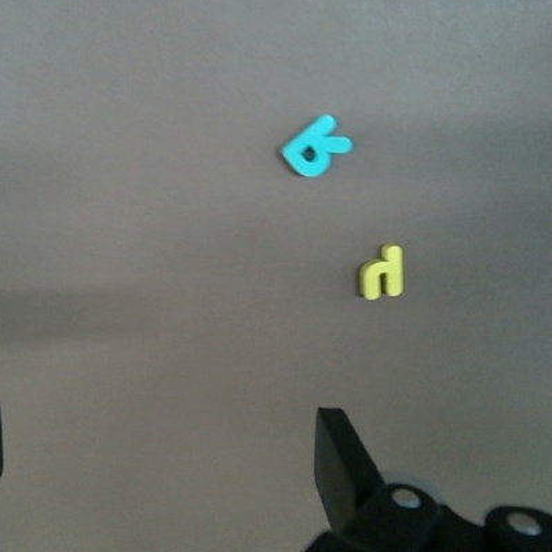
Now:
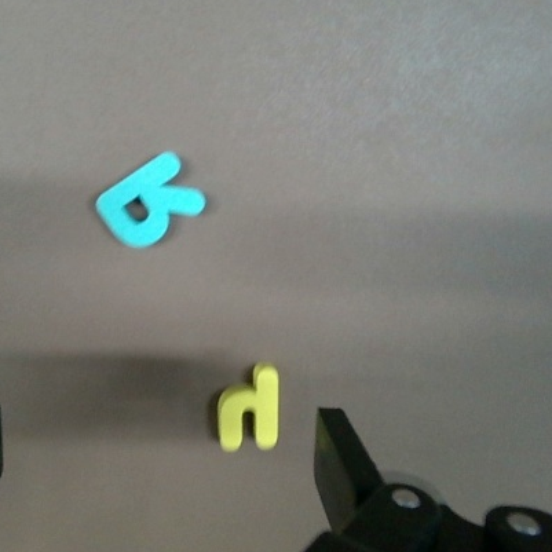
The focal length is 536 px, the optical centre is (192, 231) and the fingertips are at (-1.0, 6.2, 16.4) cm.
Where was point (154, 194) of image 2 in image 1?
[318, 142]
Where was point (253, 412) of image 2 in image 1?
[385, 273]
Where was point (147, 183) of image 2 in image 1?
[313, 136]
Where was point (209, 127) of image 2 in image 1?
[351, 94]
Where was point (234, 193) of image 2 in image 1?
[372, 134]
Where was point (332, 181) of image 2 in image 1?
[438, 113]
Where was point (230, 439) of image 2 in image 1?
[370, 292]
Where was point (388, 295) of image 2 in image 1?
[482, 185]
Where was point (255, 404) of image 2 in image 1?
[386, 268]
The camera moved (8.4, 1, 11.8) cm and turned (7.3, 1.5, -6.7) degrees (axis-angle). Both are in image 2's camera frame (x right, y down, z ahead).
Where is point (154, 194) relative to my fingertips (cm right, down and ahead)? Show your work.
Same point in image 1: (318, 142)
Lens distortion: small
Without the rotation = (318, 142) rotated by (-7.3, -1.5, 6.7) degrees = (307, 225)
Disparity in x = 307 − 154 = 153 px
Pixels from centre = 307 − 192 = 115 px
Depth = (focal length × move right − pixels from centre × move ahead) / disparity = (536 × 8.4 − 115 × 11.8) / 153 = (4502.4 − 1357) / 153 = 3145.4 / 153 = 20.6 cm
Right of the camera = (x − centre x) × depth / focal length = (154 − 192) × 20.6 / 536 = -1.5 cm
Down from the camera = (y − centre y) × depth / focal length = (194 − 231) × 20.6 / 536 = -1.4 cm
Offset = (right, down, depth) − fingertips = (-1.5, -1.4, 20.6) − (-1.0, 6.2, 16.4) = (-0.5, -7.6, 4.2) cm
Between the fingers? no
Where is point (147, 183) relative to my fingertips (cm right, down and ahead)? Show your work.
Same point in image 1: (313, 136)
Lens distortion: small
Without the rotation = (313, 136) rotated by (-7.3, -1.5, 6.7) degrees = (303, 219)
Disparity in x = 303 − 147 = 156 px
Pixels from centre = 303 − 192 = 111 px
Depth = (focal length × move right − pixels from centre × move ahead) / disparity = (536 × 8.4 − 111 × 11.8) / 156 = (4502.4 − 1309.8) / 156 = 3192.6 / 156 = 20.5 cm
Right of the camera = (x − centre x) × depth / focal length = (147 − 192) × 20.5 / 536 = -1.7 cm
Down from the camera = (y − centre y) × depth / focal length = (183 − 231) × 20.5 / 536 = -1.8 cm
Offset = (right, down, depth) − fingertips = (-1.7, -1.8, 20.5) − (-1.0, 6.2, 16.4) = (-0.7, -8.0, 4.1) cm
Between the fingers? no
